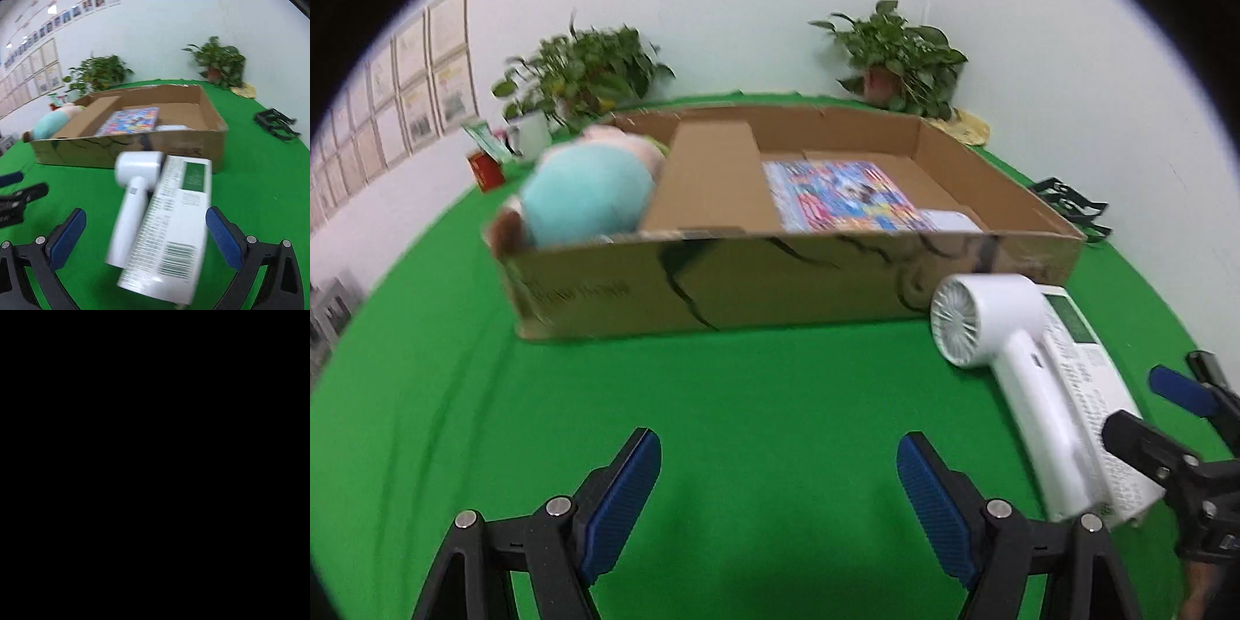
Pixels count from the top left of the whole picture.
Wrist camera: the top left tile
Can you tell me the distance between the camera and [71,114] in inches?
12.51

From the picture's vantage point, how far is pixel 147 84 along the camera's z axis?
3.259 ft

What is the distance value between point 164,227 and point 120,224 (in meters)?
0.048

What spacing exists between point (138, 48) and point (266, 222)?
1.335 metres

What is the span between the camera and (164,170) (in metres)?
0.194

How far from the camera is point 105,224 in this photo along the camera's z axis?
6.81 inches

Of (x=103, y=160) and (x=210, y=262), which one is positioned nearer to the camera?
(x=210, y=262)

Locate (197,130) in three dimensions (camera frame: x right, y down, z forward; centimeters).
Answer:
(6.1, -3.5, 20.1)

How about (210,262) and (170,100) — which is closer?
(210,262)

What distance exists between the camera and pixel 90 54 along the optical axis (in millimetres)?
1035

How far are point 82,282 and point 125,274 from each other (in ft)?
0.247

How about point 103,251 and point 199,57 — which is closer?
point 103,251

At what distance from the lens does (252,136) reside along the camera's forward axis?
0.329 meters

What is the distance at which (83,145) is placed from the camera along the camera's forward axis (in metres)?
0.242

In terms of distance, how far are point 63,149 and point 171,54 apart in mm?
1149

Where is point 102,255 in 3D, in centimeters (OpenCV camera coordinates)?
(-6.2, 12.1, 13.7)

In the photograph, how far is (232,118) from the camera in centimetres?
42.5
